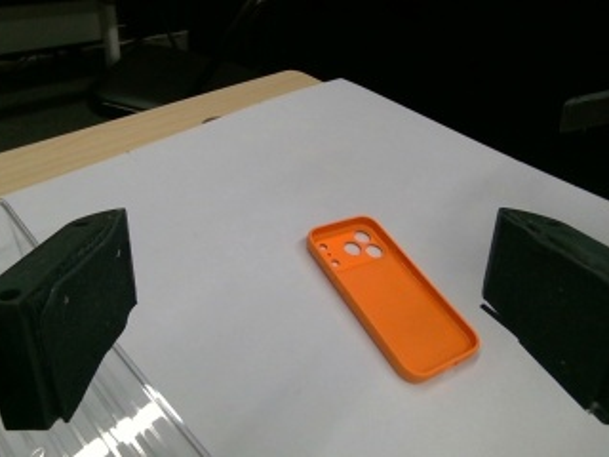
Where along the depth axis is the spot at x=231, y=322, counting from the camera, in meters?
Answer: 0.299 m
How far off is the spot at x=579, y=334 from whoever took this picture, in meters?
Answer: 0.076 m
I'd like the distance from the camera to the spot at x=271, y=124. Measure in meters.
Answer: 0.523 m
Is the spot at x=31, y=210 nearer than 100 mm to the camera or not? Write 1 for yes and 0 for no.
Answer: 0
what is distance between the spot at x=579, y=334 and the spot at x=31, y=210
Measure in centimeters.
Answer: 39.1 cm
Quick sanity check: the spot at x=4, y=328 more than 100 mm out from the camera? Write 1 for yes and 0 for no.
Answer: 0
